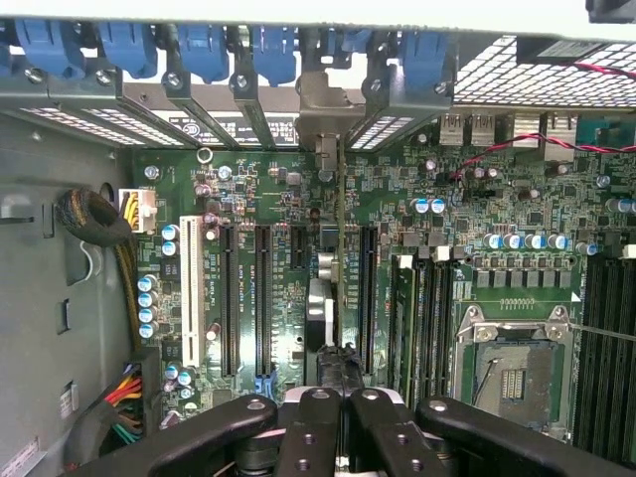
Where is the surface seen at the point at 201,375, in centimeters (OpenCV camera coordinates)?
(-7.0, 8.0, 23.5)

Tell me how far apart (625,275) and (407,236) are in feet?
0.456

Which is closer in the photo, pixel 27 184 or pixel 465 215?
pixel 27 184

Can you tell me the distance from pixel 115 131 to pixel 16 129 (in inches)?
1.49

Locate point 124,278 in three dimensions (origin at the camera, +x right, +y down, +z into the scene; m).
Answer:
(-0.110, 0.020, 0.223)

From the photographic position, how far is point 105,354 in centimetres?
20.6

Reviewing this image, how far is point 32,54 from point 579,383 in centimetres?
31.8

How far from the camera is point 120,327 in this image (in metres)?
0.223

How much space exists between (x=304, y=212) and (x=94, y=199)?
10.8cm

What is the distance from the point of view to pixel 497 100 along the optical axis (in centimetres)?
19.0

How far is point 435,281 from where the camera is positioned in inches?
9.21

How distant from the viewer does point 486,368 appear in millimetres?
243

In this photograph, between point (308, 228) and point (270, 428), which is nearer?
point (270, 428)

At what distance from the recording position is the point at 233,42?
0.368 feet

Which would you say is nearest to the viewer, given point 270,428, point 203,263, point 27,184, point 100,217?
point 270,428

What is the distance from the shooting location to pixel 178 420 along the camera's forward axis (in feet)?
0.781

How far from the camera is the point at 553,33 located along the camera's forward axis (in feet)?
0.264

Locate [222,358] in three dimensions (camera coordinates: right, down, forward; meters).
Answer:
(-0.057, 0.069, 0.234)

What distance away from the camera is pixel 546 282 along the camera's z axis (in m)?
0.235

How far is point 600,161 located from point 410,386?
0.592 feet

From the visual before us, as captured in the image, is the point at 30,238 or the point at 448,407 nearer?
the point at 448,407

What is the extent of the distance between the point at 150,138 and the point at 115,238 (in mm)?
52

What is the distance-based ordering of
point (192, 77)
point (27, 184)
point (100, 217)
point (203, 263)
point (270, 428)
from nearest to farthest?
point (270, 428), point (192, 77), point (27, 184), point (100, 217), point (203, 263)
